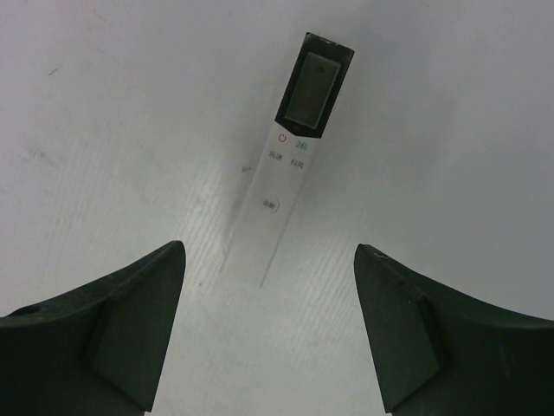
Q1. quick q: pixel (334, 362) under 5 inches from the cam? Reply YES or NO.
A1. NO

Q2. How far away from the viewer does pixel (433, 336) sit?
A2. Around 3.0 inches.

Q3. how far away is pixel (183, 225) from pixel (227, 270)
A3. The distance is about 1.7 inches.

